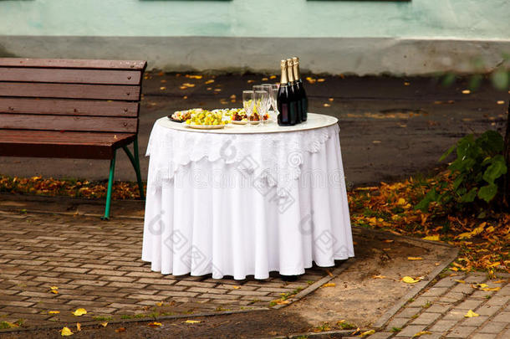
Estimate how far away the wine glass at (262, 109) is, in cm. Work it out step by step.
Endpoints: (261, 90), (262, 124)
Actual size ≈ 24.5 cm
Size in pixels = √((262 - 261)² + (124 - 90)²) = 34 px
Focal length ≈ 1650 px
Depth = focal length · actual size / size in pixels = 1650 · 24.5 / 34 = 1189.0 cm
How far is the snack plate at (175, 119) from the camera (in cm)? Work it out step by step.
Endpoints: (167, 115), (183, 122)
Actual size ≈ 12.4 cm
Size in pixels = √((183 - 167)² + (122 - 115)²) = 17 px
Depth = focal length · actual size / size in pixels = 1650 · 12.4 / 17 = 1203.5 cm
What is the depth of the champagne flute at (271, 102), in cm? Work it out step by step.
Endpoints: (265, 83), (276, 119)
Actual size ≈ 27.1 cm
Size in pixels = √((276 - 265)² + (119 - 83)²) = 38 px
Depth = focal length · actual size / size in pixels = 1650 · 27.1 / 38 = 1176.7 cm
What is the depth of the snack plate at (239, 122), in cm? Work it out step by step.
Endpoints: (230, 122), (247, 122)
Actual size ≈ 12.0 cm
Size in pixels = 247 - 230 = 17 px
Depth = focal length · actual size / size in pixels = 1650 · 12.0 / 17 = 1164.7 cm
